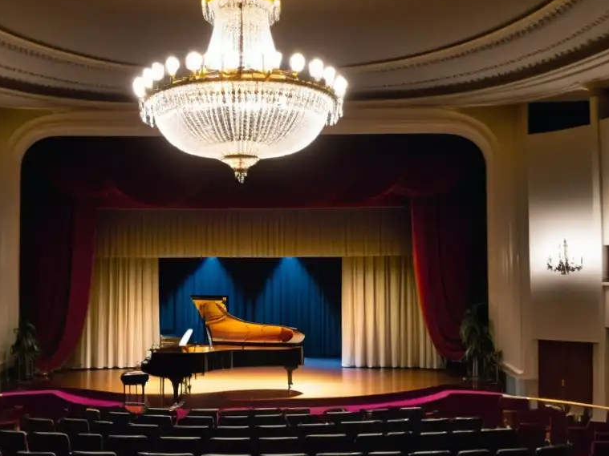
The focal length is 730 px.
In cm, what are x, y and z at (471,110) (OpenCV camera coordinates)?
(295, -209, 1308)

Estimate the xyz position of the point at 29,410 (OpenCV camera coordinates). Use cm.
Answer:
(-459, 305, 1208)

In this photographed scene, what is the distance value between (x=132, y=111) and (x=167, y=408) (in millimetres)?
5164

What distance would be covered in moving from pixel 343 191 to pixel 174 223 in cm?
404

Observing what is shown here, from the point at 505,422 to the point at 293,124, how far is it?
5896 mm

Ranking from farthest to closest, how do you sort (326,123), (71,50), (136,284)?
(136,284) > (71,50) > (326,123)

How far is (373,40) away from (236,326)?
616 centimetres

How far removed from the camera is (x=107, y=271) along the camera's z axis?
16.5 metres

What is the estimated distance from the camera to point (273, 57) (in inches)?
244

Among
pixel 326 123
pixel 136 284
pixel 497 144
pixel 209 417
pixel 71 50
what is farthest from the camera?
pixel 136 284

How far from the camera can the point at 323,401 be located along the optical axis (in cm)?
1246

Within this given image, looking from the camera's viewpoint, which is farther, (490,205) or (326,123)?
(490,205)

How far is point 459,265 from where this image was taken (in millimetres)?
14915

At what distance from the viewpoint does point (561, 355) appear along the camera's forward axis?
12.3 meters

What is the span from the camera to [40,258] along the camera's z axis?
14.4m

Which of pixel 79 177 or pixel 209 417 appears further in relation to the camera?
pixel 79 177

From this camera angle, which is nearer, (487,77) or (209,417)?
(209,417)

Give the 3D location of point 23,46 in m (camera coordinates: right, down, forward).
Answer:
(-3.77, -2.44, 9.59)

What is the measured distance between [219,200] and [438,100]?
15.2 feet

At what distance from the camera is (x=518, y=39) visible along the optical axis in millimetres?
9644

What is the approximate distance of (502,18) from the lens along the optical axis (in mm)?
8924

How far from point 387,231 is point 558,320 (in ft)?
16.1

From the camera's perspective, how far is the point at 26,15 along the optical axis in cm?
848
